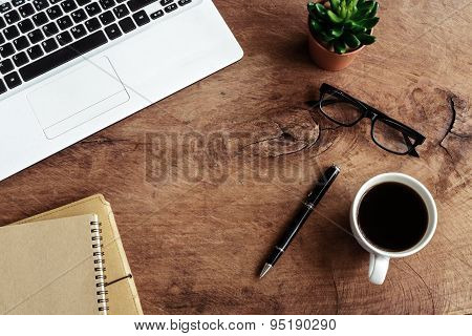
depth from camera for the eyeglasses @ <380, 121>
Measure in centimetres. 94.9 cm
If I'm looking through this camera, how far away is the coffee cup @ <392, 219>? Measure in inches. 35.5 in
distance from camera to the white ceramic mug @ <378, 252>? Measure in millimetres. 876 mm
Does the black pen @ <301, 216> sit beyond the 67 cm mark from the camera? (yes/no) yes
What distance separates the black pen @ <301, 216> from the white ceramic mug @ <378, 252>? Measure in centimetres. 9.4 cm
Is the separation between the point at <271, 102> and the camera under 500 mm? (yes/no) no
